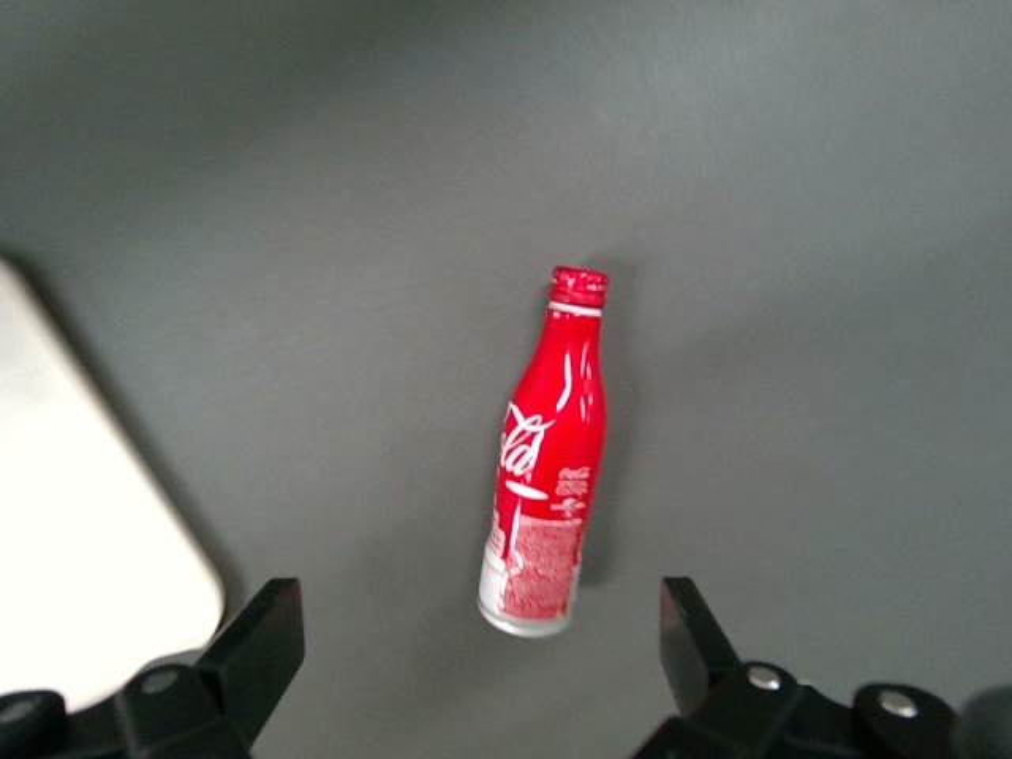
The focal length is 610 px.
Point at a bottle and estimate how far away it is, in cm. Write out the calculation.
Location: (557, 418)
Endpoints: (520, 634), (581, 269)
Span in pixels = √((581 - 520)² + (634 - 269)²) = 370 px
Real span ≈ 18.4 cm
Distance = focal length × real span / span in pixels = 610 × 18.4 / 370 = 30.3 cm
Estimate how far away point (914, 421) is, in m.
0.33
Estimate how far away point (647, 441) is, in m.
0.34
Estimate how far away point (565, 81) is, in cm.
30.5
